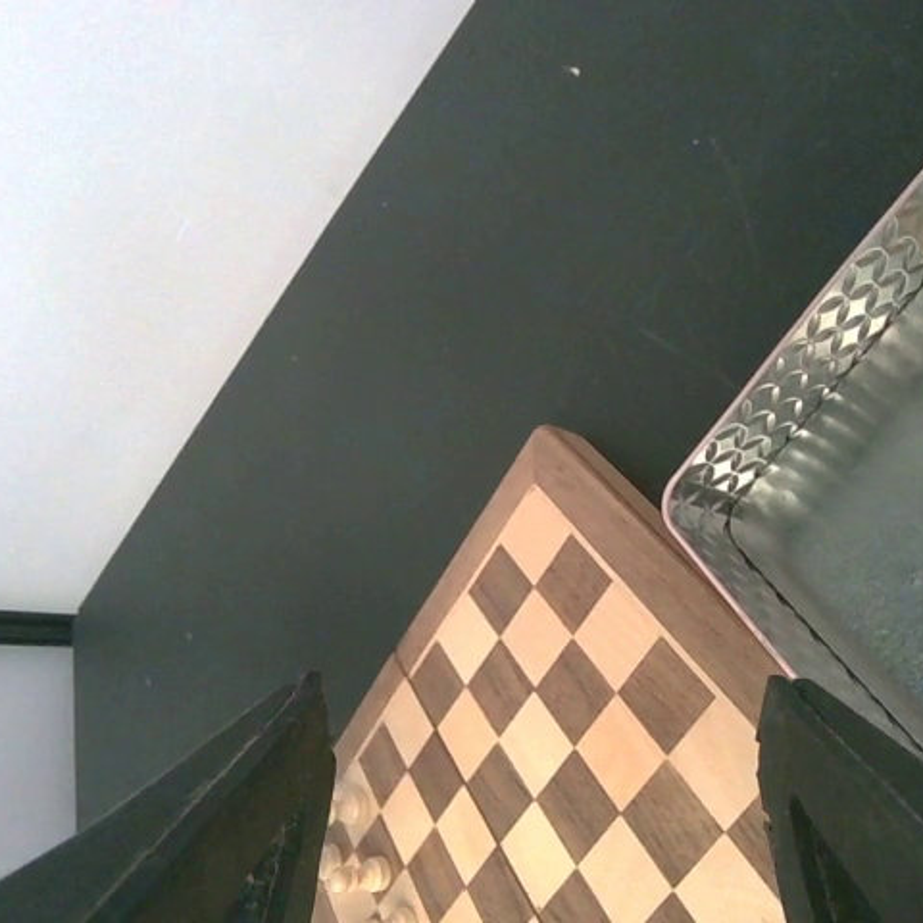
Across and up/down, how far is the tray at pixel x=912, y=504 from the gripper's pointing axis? 12.1 cm to the right / 4.7 cm down
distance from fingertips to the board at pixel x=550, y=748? roughly 22.2 cm
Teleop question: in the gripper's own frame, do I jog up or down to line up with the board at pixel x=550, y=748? down
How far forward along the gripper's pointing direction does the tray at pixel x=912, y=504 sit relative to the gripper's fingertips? roughly 14.4 cm
